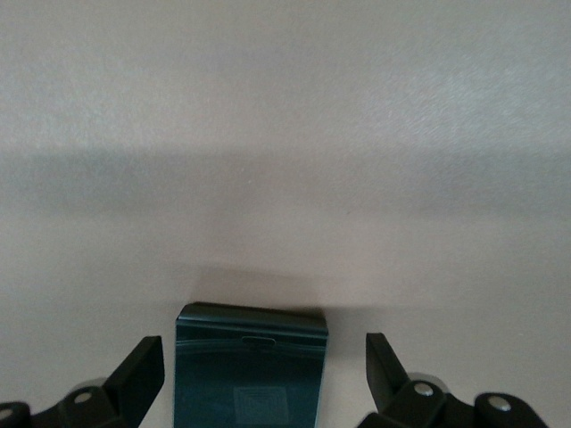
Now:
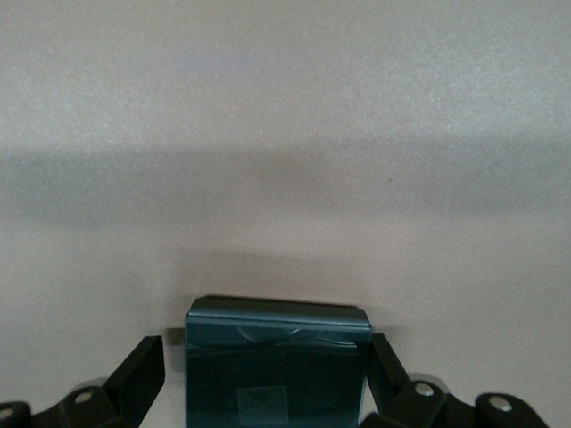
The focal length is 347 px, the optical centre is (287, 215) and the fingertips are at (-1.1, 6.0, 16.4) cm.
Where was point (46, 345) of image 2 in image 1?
[44, 342]
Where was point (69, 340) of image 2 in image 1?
[67, 338]
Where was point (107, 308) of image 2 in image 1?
[103, 307]
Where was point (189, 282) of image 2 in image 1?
[179, 289]
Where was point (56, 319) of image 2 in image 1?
[54, 317]
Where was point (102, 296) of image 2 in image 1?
[98, 296]
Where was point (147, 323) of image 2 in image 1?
[140, 324]
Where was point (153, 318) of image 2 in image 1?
[145, 320]
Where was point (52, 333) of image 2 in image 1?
[50, 329]
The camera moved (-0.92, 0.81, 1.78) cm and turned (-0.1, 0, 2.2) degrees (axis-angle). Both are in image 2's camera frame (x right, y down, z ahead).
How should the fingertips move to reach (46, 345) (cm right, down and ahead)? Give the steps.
Match in image 1: (44, 342)
Lens distortion: small
With the camera's turn undone = (44, 342) rotated by (0.1, 0, -2.2) degrees = (49, 351)
Disparity in y = 351 - 345 = 6 px, too small to triangulate
Depth by eye ~ 15.2 cm
Right of the camera ~ -10.7 cm
Down from the camera ~ 5.8 cm
Offset = (right, down, depth) - fingertips = (-10.7, 5.8, 15.2) - (-1.1, 6.0, 16.4) = (-9.6, -0.2, -1.2) cm
Between the fingers? no
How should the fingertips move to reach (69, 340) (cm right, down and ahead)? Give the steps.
Match in image 1: (67, 338)
Lens distortion: small
With the camera's turn undone = (67, 338) rotated by (0.1, 0, -2.2) degrees = (72, 346)
Disparity in y = 346 - 340 = 6 px, too small to triangulate
Depth by eye ~ 15.1 cm
Right of the camera ~ -9.7 cm
Down from the camera ~ 5.5 cm
Offset = (right, down, depth) - fingertips = (-9.7, 5.5, 15.1) - (-1.1, 6.0, 16.4) = (-8.6, -0.5, -1.3) cm
Between the fingers? no
